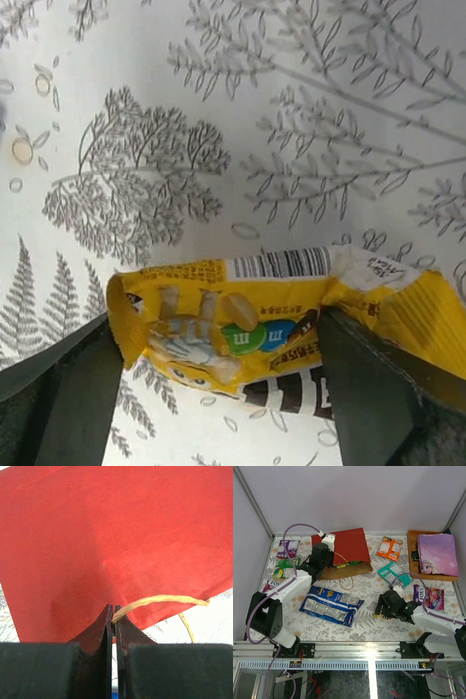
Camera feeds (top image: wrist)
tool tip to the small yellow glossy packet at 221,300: 0.023 metres.
